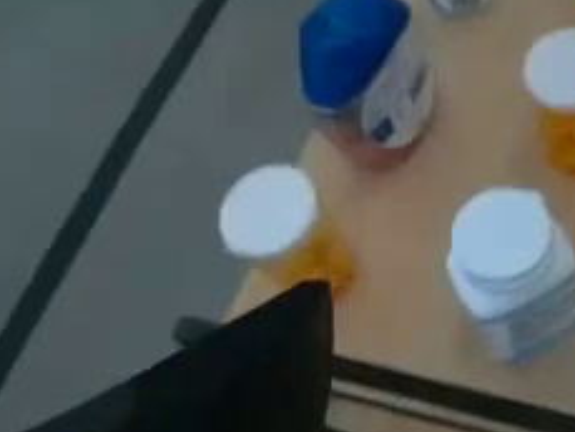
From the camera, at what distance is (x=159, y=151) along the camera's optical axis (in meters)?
1.909

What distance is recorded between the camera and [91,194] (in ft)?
6.292

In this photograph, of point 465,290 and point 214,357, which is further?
point 465,290

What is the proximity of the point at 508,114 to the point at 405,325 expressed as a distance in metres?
0.127

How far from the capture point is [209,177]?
182.1 centimetres

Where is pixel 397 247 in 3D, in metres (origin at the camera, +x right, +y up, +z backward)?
(0.056, -0.016, -0.411)

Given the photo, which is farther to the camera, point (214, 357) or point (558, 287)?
point (558, 287)

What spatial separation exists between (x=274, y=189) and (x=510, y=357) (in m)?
0.128

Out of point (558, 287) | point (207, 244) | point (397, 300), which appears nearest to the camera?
point (558, 287)

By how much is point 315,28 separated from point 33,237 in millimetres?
1629

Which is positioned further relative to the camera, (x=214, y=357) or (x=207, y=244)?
(x=207, y=244)

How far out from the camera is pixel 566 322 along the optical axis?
0.339 meters

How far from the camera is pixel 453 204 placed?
409mm

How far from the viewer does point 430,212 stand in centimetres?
41.3

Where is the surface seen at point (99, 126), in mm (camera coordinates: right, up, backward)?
(-410, 206, -2015)

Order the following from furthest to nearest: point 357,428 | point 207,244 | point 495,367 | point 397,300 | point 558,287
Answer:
point 207,244, point 357,428, point 397,300, point 495,367, point 558,287

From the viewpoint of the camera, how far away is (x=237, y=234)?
1.209 ft

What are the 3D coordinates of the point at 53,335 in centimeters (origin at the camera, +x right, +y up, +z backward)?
(-43.5, -23.0, -175.8)

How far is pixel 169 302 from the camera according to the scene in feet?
5.558

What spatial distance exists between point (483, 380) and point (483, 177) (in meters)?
0.108

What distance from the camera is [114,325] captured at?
5.632ft

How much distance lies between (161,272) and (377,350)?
137.9 centimetres

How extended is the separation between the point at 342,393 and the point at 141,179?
154.8cm
